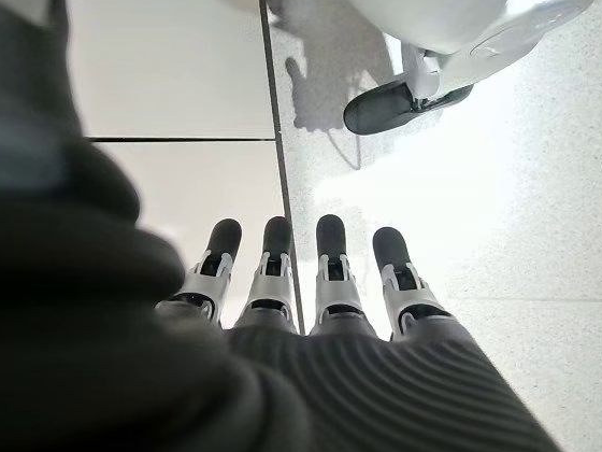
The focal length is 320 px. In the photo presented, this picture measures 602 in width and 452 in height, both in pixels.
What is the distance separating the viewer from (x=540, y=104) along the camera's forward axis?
18.79 inches

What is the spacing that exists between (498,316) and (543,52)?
1.311ft

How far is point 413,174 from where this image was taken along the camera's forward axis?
0.55 metres

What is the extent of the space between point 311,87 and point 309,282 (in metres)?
0.36

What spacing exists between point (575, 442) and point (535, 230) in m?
0.39

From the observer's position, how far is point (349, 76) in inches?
21.21

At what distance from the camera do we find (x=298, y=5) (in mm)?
532

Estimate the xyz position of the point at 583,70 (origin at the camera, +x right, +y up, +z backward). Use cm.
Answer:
(37.5, 20.7, -45.3)

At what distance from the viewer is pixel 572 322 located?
0.53m

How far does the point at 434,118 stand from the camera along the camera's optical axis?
520 mm

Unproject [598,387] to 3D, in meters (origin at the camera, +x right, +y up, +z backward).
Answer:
(0.479, -0.261, -0.535)

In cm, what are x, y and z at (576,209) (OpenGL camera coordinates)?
(39.8, 2.4, -49.2)

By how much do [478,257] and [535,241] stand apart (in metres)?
0.08

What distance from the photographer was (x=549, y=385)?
0.56 m

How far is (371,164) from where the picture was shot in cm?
56.1

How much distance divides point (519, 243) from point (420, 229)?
5.62 inches

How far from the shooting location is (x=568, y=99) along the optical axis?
467 mm

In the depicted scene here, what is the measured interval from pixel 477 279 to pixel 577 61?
13.08 inches
